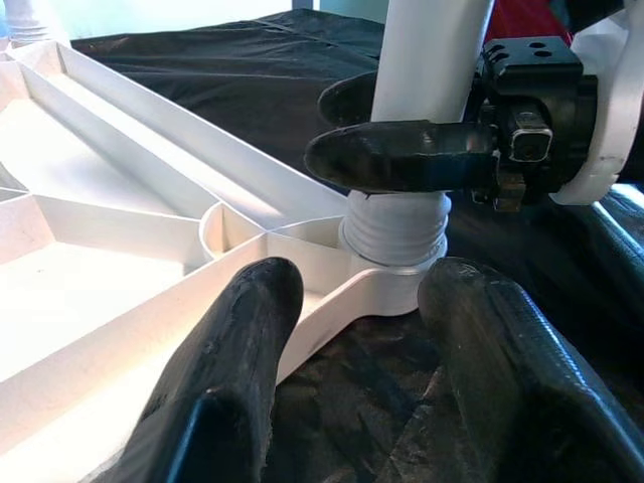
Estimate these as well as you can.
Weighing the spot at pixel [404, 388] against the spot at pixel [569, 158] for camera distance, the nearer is the spot at pixel [569, 158].
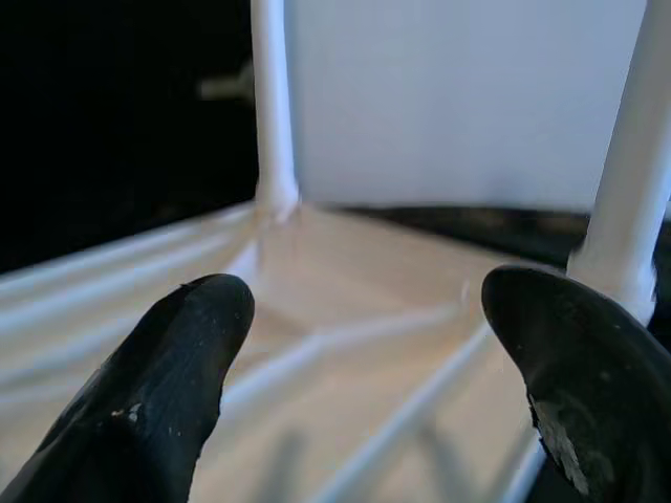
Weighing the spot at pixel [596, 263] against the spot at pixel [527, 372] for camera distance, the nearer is the spot at pixel [527, 372].
